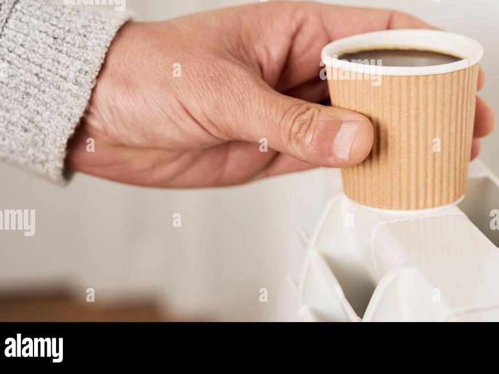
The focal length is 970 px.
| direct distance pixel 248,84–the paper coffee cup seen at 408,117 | 3 inches |
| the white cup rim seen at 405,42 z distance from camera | 16 inches |
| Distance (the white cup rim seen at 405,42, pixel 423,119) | 2 inches |
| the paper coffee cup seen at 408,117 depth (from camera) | 14 inches |
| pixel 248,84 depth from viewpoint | 16 inches |
